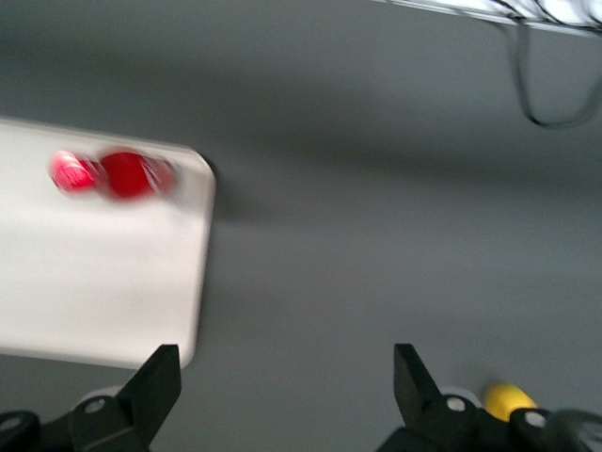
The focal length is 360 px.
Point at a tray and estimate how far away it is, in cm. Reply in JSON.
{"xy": [94, 283], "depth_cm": 43.2}
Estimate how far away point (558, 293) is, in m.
0.49
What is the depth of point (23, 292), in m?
0.43
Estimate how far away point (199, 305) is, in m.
0.45
